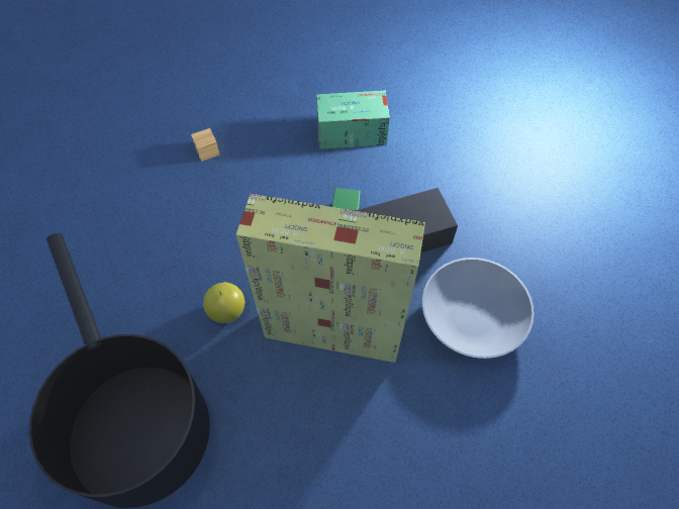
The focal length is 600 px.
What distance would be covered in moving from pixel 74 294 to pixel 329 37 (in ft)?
2.45

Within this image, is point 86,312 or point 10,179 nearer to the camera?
point 86,312

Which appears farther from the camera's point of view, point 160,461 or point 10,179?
point 10,179

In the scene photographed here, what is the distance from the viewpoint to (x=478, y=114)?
1127mm

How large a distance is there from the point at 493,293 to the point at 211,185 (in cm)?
51.1

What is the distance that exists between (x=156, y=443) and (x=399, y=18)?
0.96 meters

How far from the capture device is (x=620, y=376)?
2.858 feet

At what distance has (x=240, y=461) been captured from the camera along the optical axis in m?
0.81

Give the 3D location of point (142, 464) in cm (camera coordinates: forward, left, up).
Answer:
(80.4, 26.5, -28.3)

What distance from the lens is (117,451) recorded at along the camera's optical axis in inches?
31.95

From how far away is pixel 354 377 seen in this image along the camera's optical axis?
869 millimetres

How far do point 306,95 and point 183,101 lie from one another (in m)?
0.24

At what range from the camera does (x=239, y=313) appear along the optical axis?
890 millimetres

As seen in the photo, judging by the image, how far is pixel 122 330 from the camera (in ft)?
2.97

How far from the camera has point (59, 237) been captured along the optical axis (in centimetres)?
82.2

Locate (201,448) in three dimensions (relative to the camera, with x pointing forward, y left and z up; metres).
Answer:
(0.795, 0.184, -0.259)

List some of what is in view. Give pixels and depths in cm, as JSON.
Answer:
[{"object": "pot", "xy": [116, 412], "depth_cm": 83.9}, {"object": "bowl", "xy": [478, 307], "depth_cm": 92.1}, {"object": "box", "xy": [329, 274], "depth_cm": 68.1}]

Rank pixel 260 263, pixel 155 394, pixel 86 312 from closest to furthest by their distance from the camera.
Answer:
pixel 260 263 < pixel 86 312 < pixel 155 394
